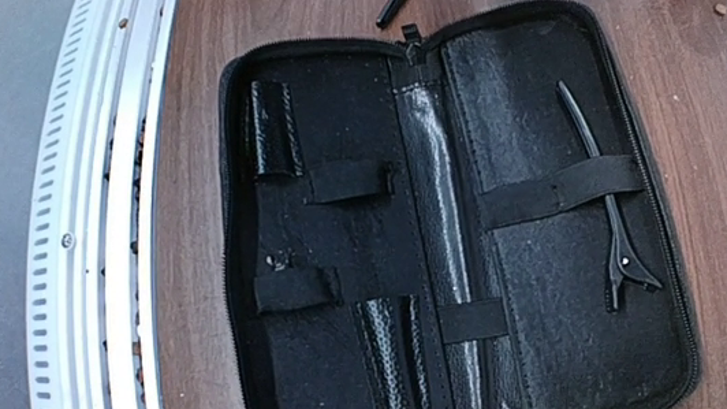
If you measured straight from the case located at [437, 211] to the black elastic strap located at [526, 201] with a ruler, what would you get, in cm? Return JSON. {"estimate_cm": 4.3}
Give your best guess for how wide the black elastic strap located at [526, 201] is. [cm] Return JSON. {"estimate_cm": 1.8}
